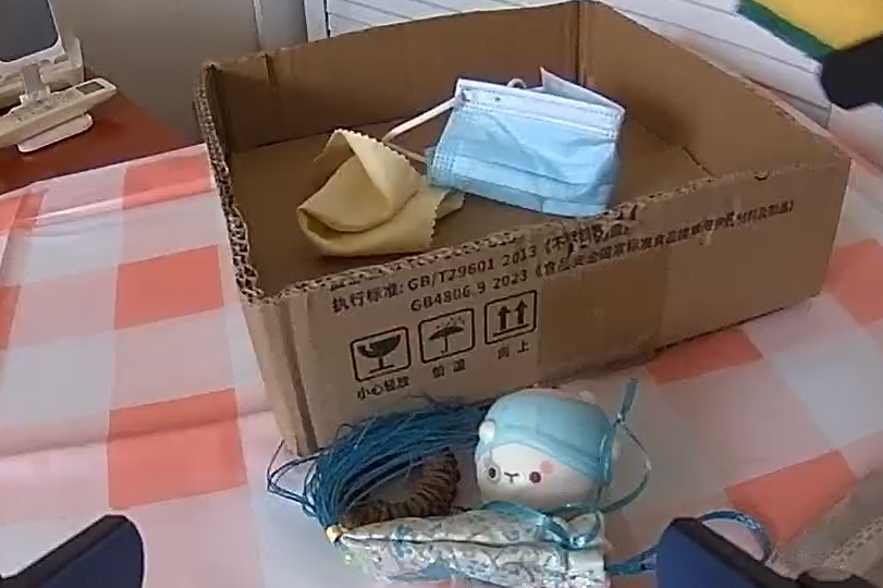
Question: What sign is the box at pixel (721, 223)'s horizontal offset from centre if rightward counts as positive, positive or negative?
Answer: positive

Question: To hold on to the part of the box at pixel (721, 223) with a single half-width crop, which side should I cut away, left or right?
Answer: left

